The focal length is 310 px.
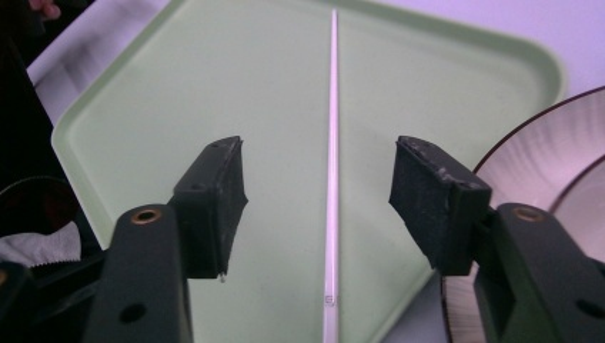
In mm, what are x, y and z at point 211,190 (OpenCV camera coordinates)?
(-22, 5, 76)

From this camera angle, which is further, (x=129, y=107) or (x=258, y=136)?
(x=129, y=107)

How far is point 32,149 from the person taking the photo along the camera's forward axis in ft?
1.322

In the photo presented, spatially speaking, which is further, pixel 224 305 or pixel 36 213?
pixel 36 213

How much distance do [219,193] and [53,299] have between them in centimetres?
3.9

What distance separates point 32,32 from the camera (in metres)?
0.353

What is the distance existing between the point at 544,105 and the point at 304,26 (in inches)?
7.12

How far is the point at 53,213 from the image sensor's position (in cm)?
41.4

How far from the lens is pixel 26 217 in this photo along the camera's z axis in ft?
1.252

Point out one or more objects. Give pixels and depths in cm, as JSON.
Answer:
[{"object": "tray", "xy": [179, 86], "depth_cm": 29.4}, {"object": "stick", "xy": [331, 143], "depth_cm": 20.0}]

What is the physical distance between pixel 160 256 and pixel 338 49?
0.692ft

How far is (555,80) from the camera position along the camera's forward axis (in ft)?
0.512

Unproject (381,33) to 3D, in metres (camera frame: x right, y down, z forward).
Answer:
(0.058, -0.100, 0.224)

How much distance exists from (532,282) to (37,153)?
1.736ft

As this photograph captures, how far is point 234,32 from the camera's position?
11.63 inches

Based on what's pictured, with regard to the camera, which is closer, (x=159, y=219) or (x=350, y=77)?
(x=159, y=219)

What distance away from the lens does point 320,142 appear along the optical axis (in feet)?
0.668

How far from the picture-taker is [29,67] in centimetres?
47.1
